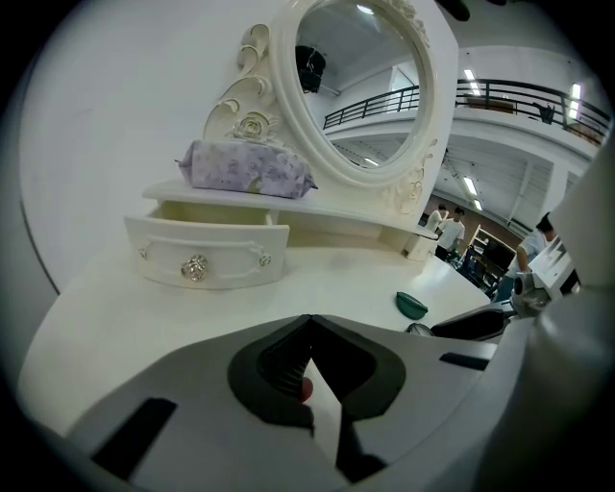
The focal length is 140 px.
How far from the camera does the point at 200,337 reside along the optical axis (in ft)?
0.307

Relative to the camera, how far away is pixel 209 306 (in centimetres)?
12.2

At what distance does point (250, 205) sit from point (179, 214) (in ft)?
0.329

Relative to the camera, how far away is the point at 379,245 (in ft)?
1.342

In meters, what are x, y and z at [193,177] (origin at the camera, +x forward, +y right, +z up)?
(0.132, -0.133, 0.079)

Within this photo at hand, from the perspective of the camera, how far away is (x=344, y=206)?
0.363 m

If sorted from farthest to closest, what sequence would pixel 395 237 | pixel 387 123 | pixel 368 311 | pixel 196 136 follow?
1. pixel 387 123
2. pixel 395 237
3. pixel 196 136
4. pixel 368 311

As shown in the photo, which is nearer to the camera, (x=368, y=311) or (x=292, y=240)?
(x=368, y=311)

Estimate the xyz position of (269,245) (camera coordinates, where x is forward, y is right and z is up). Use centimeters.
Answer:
(14.4, -4.0, 0.0)

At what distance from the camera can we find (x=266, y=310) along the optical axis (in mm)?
139

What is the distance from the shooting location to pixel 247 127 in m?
0.192

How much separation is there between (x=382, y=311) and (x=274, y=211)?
0.199m

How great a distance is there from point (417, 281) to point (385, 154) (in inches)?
192.05

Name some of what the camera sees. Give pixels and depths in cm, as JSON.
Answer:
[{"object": "little drawer", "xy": [207, 255], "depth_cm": 11.6}]

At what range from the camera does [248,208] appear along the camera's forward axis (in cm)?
17.1

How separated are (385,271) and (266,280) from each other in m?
0.239

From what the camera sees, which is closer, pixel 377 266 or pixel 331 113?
pixel 377 266

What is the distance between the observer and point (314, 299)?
0.560 feet
